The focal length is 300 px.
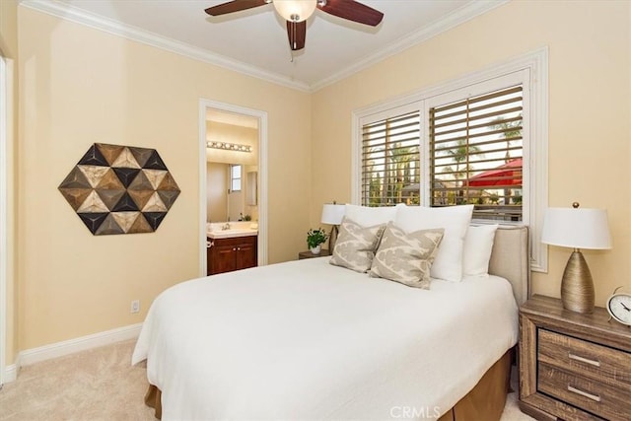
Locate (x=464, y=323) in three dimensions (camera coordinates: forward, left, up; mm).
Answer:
(1578, -790, -600)

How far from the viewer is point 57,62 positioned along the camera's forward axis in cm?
250

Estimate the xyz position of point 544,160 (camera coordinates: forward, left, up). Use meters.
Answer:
(2.10, -1.61, 0.35)

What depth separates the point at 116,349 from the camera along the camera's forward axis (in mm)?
2637

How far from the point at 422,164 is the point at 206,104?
239 cm

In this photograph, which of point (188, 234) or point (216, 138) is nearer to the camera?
point (188, 234)

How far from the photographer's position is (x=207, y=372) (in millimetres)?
1051

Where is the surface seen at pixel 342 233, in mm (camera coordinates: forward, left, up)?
(2607, -237, -198)

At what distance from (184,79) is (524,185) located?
3.30 meters

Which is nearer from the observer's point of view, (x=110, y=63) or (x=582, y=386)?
(x=582, y=386)

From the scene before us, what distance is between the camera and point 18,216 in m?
2.32

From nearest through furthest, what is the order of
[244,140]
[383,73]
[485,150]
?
[485,150]
[383,73]
[244,140]

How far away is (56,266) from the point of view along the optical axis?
252 cm

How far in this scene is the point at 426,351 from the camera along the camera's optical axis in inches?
52.8

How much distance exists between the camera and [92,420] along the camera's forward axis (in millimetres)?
1768

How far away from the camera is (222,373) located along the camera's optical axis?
101 cm

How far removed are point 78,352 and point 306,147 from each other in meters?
3.29

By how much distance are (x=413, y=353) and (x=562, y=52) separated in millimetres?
2226

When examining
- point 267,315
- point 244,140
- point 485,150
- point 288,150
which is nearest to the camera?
point 267,315

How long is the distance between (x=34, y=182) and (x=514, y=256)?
375 cm

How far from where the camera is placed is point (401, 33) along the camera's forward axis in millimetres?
2836

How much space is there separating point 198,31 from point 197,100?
67cm

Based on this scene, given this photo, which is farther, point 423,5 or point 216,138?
point 216,138
